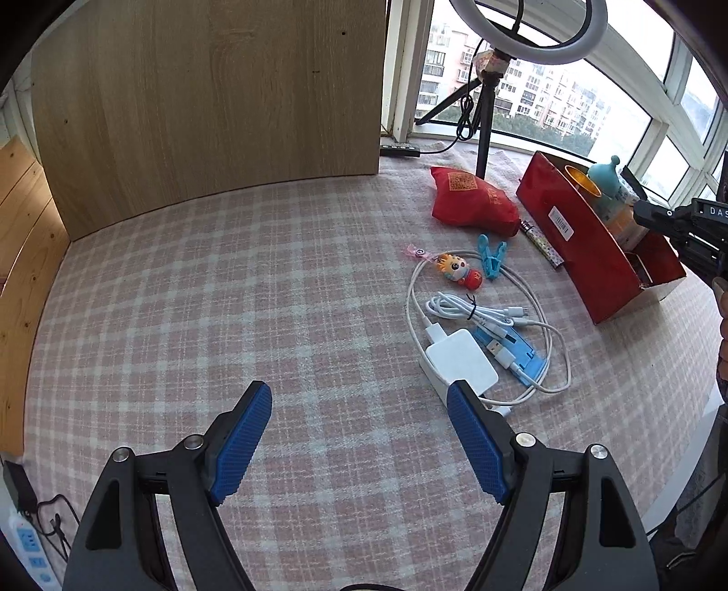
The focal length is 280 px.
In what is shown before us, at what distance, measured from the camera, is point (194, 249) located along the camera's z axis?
0.916 ft

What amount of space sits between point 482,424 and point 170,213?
420 millimetres

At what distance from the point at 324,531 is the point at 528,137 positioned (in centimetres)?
79.2

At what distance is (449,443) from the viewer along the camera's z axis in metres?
0.195

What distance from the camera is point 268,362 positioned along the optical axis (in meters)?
0.221

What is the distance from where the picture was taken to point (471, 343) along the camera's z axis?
0.706ft

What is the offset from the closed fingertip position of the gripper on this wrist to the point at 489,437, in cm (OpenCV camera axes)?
(4.1, 0.5, -5.7)

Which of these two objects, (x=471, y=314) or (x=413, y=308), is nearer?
(x=471, y=314)

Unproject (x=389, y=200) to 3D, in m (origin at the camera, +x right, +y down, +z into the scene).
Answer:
(0.038, -0.137, 0.337)

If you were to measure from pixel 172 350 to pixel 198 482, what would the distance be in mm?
210

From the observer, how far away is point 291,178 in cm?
34.5

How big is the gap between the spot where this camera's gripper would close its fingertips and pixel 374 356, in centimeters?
10.1

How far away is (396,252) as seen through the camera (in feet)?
0.953

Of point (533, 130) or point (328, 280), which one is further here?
point (533, 130)

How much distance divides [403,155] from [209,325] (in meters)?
0.369

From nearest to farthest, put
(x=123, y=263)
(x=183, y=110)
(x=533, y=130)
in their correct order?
(x=183, y=110) < (x=123, y=263) < (x=533, y=130)

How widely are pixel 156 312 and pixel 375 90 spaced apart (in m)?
0.362

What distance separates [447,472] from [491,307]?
0.166m

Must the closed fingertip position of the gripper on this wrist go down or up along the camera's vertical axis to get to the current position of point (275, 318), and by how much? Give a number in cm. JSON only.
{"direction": "up", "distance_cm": 2.6}

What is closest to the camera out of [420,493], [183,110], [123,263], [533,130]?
[420,493]

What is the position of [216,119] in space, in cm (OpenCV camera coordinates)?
(-17.9, -23.5, 25.6)

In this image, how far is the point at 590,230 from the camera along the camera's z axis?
9.73 inches

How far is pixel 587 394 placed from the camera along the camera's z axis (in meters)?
0.215

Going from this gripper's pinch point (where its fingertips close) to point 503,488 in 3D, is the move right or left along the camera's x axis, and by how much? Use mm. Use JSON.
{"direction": "right", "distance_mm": 39}

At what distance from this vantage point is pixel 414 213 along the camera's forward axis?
1.070 ft

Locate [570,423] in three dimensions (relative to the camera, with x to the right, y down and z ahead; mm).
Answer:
(208, 113, 200)

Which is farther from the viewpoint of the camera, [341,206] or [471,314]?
[341,206]
